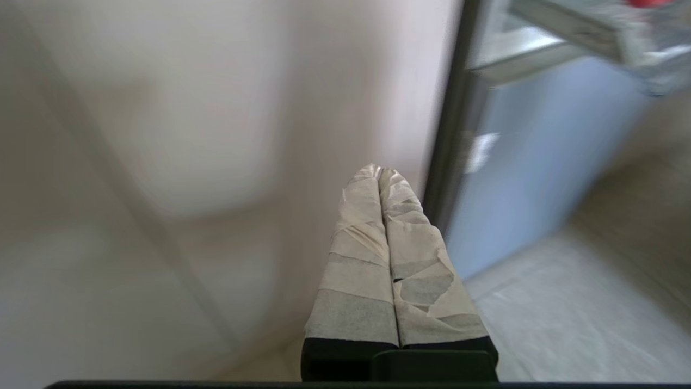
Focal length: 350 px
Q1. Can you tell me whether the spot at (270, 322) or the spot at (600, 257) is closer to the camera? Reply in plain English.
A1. The closer one is the spot at (270, 322).

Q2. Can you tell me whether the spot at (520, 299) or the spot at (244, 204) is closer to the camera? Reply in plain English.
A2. The closer one is the spot at (244, 204).

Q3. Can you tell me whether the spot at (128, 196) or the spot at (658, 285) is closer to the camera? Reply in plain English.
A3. The closer one is the spot at (128, 196).

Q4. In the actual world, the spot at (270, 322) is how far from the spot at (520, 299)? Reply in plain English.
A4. It's about 0.802 meters.

